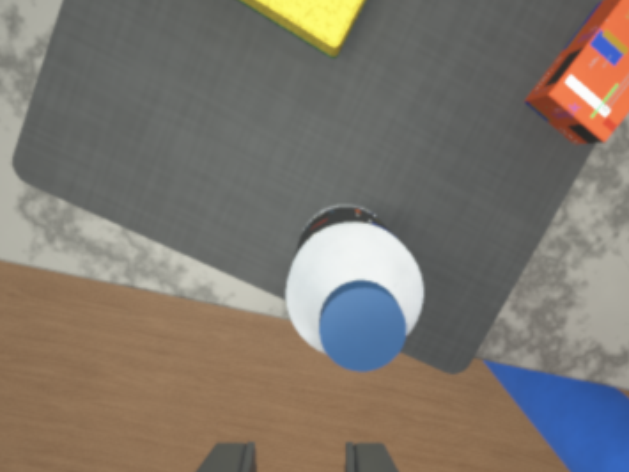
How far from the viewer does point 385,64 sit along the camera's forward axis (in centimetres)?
32.9

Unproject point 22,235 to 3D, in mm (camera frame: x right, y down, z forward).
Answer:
(-177, 1, 347)

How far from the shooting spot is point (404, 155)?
1.101 ft

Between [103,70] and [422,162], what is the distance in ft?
0.63

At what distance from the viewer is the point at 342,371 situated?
1030 millimetres

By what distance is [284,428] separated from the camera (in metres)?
1.05

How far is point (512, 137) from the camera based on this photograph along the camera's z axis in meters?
0.33

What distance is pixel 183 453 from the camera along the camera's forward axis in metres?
1.06

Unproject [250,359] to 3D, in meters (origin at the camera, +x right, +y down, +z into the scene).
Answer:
(-0.120, 0.237, 1.030)

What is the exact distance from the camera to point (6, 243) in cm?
34.8

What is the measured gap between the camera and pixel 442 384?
1030mm
